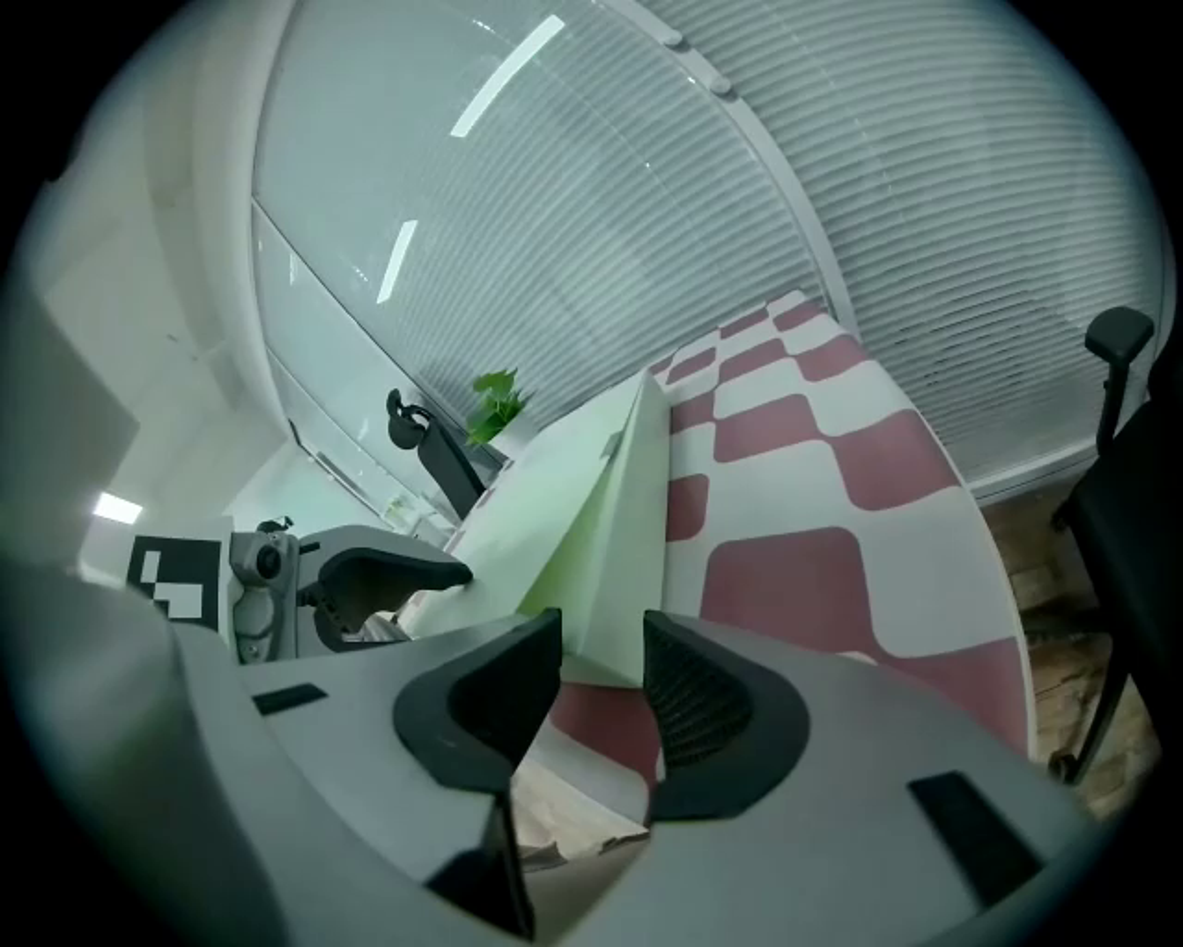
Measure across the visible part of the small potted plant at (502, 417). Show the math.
Real size: about 17.8 cm
Endpoints: (502, 370), (502, 454)
Size in pixels = 454 - 370 = 84 px
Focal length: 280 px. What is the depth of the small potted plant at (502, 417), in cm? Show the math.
Distance from the camera = focal length * real size / size in pixels = 280 * 17.8 / 84 = 59.3 cm
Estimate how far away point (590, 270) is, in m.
0.477
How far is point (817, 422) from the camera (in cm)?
17.2
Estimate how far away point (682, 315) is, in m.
0.484
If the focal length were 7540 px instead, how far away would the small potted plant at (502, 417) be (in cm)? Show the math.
Distance from the camera = focal length * real size / size in pixels = 7540 * 17.8 / 84 = 1597.8 cm
